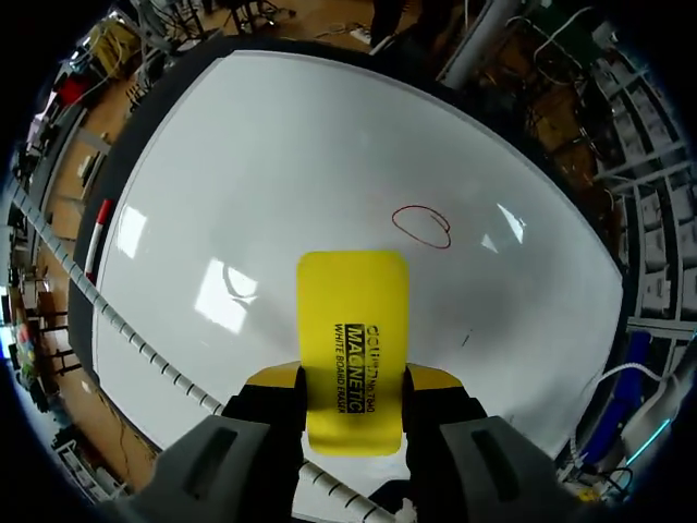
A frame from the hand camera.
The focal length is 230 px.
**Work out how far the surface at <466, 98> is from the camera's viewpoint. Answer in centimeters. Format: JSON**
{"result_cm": 21}

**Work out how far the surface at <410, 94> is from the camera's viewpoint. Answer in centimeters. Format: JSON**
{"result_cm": 21}

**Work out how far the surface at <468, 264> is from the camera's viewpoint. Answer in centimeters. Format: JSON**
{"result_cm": 20}

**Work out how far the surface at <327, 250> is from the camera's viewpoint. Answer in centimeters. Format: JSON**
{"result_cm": 19}

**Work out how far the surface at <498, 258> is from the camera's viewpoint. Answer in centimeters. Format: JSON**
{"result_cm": 20}

